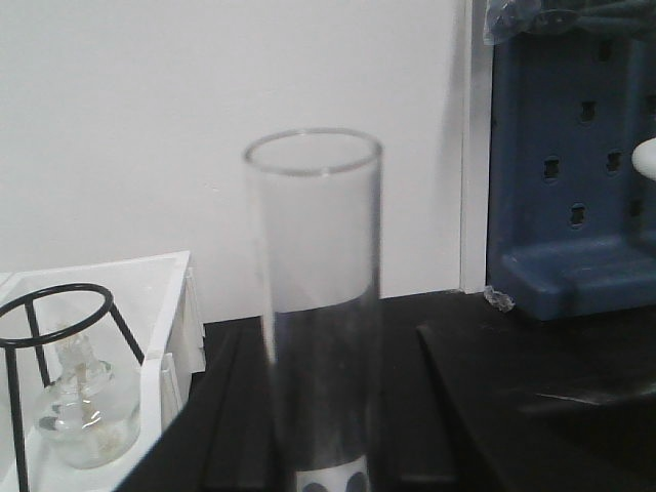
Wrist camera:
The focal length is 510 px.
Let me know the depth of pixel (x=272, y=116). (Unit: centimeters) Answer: 50.7 centimeters
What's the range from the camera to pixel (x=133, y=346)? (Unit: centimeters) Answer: 38.1 centimeters
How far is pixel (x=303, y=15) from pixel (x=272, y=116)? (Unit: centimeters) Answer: 9.9 centimeters
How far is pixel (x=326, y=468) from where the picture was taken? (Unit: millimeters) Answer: 90 millimeters
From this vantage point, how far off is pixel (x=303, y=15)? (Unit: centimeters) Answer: 48.0 centimeters
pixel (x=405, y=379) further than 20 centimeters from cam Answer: No
